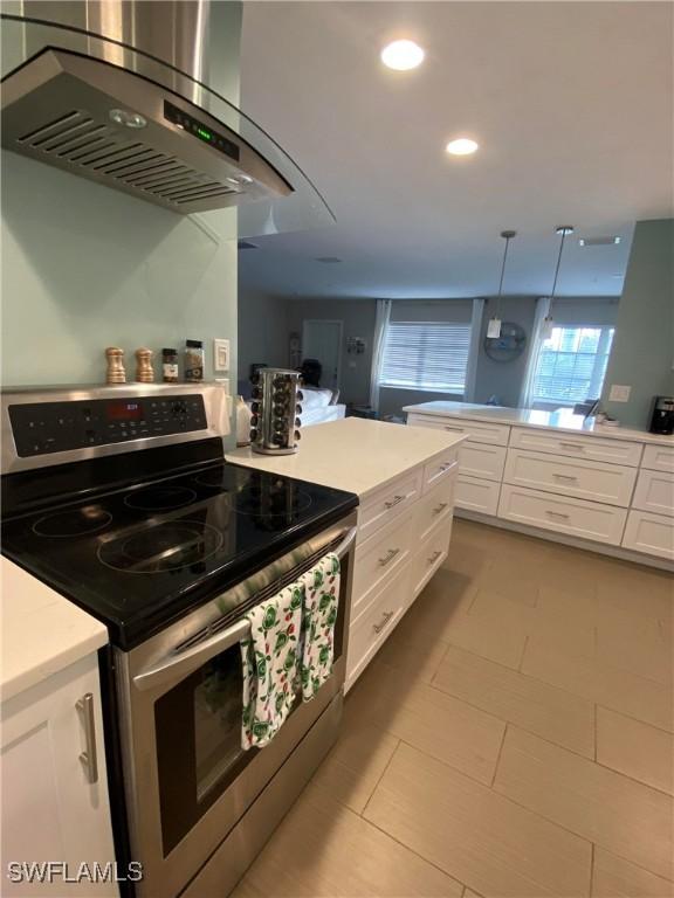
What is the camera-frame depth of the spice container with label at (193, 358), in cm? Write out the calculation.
Edge pixels: (194, 340), (193, 382)
True size across the line of sight ~ 14.2 cm
Size in the image = sqrt((194 - 193)**2 + (382 - 340)**2) = 42 px
Focal length ~ 410 px
Depth = focal length * true size / size in the image = 410 * 14.2 / 42 = 138.6 cm
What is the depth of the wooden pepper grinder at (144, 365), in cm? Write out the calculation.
Edge pixels: (144, 347), (145, 383)
True size across the line of sight ~ 10.6 cm
Size in the image = sqrt((145 - 144)**2 + (383 - 347)**2) = 36 px
Depth = focal length * true size / size in the image = 410 * 10.6 / 36 = 120.7 cm
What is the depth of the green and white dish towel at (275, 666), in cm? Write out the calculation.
Edge pixels: (272, 596), (267, 744)
True size across the line of sight ~ 30.7 cm
Size in the image = sqrt((272 - 267)**2 + (744 - 596)**2) = 148 px
Depth = focal length * true size / size in the image = 410 * 30.7 / 148 = 85.0 cm
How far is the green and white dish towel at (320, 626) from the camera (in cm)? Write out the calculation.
Edge pixels: (321, 559), (319, 689)
True size across the line of sight ~ 31.8 cm
Size in the image = sqrt((321 - 319)**2 + (689 - 559)**2) = 130 px
Depth = focal length * true size / size in the image = 410 * 31.8 / 130 = 100.3 cm
